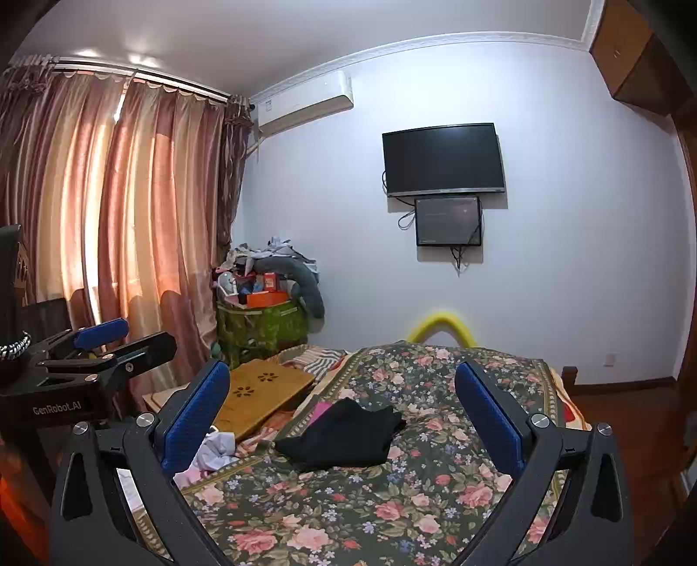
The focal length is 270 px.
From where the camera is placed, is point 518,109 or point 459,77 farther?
point 459,77

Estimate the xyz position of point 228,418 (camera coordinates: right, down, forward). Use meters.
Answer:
(-0.347, 0.396, 0.709)

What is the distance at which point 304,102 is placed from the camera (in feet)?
5.50

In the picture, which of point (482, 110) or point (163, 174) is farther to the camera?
point (163, 174)

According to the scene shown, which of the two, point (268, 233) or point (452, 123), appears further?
point (268, 233)

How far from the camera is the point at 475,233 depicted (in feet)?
4.45

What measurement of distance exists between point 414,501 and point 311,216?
1.87 meters

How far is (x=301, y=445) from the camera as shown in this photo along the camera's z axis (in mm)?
526

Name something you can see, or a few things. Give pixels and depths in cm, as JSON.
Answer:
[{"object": "wooden lap tray", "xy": [262, 392], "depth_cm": 87.8}]

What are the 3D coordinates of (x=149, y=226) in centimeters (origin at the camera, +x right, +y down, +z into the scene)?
(-125.6, -41.8, 140.8)

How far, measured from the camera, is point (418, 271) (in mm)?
1635

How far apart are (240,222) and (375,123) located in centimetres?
144.6

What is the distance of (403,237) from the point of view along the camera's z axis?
1.65 metres

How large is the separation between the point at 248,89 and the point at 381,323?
7.701ft

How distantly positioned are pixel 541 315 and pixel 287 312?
1.67 metres

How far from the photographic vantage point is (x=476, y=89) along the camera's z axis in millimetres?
1206

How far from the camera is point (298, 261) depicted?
186.4cm

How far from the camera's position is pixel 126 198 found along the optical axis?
1.24 m
